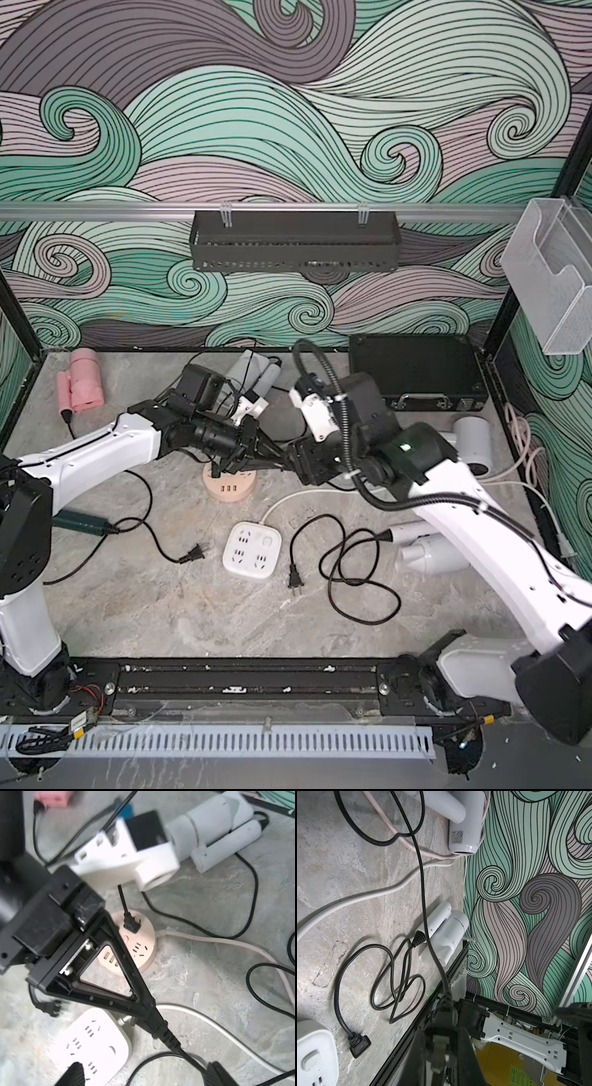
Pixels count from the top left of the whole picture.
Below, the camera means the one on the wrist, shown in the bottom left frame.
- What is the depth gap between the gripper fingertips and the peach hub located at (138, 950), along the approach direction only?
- ~0.242m
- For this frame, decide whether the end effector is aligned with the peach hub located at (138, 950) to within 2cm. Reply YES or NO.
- NO
